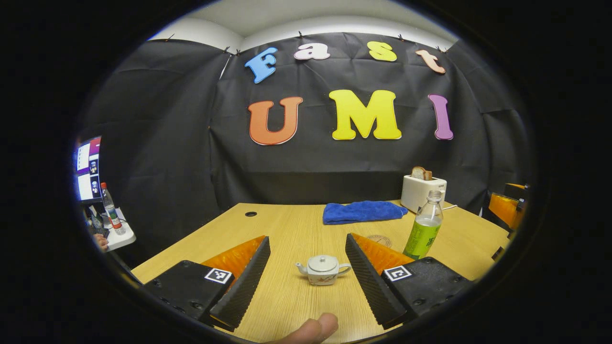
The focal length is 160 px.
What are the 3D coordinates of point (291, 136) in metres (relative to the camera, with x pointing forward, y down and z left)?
(0.724, -0.216, 0.067)

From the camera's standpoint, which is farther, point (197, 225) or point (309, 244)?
point (197, 225)

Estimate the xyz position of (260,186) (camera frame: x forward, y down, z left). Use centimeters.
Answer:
(76.7, 6.7, 23.3)

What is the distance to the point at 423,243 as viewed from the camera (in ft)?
0.600

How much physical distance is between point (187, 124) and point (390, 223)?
3.612 ft

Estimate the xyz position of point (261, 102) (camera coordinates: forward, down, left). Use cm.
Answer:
(75.6, -46.7, 24.7)

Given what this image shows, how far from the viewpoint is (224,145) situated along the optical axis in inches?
30.44

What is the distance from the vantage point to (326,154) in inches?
27.22

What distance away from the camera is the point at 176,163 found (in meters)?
0.576

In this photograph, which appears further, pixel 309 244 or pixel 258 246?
pixel 309 244

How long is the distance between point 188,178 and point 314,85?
34.81 inches

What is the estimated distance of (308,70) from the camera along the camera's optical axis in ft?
2.267

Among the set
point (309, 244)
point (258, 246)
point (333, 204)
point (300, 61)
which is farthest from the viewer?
point (300, 61)

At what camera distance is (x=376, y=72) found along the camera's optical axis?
23.53 inches

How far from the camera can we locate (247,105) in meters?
0.770

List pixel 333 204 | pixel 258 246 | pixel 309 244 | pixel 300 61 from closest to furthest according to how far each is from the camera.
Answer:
1. pixel 258 246
2. pixel 309 244
3. pixel 333 204
4. pixel 300 61

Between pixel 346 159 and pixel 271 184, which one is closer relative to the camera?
pixel 346 159

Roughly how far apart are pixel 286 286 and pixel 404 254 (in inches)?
9.71

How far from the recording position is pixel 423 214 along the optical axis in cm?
19.6

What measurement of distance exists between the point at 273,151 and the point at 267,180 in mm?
168

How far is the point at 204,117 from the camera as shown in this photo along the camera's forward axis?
0.728 m

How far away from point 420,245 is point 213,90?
128.7cm

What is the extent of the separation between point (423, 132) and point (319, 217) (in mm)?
688
